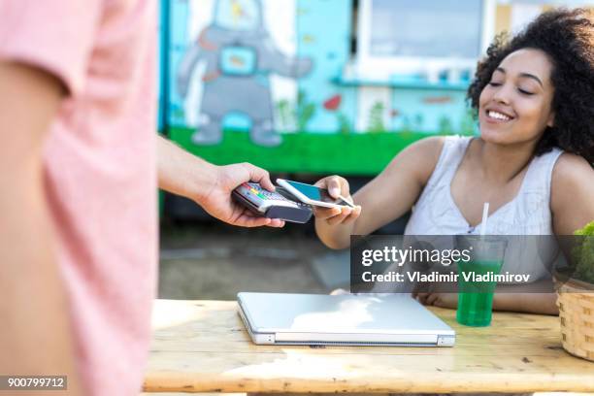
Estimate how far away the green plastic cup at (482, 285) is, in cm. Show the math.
Opposite edges: (481, 234), (481, 326)
True span ≈ 22.5 cm
Span in pixels = 326 - 234 = 92 px
Focal length ≈ 680 px
Distance = focal length * true span / span in pixels = 680 * 22.5 / 92 = 166.3 cm
